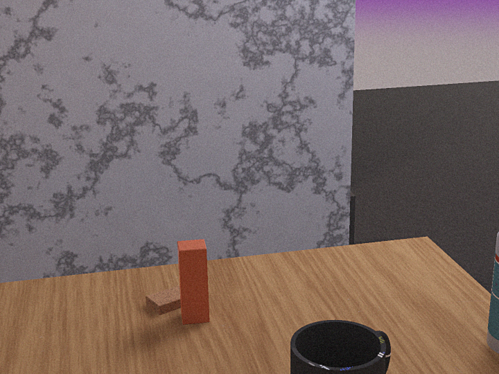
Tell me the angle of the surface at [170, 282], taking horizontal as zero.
0 deg
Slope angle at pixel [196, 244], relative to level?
0 deg
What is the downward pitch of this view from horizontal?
20 deg
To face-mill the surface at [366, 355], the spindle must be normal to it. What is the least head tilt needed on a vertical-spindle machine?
90 deg
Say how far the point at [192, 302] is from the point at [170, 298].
5 centimeters
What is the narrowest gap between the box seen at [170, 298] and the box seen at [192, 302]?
1 centimeter
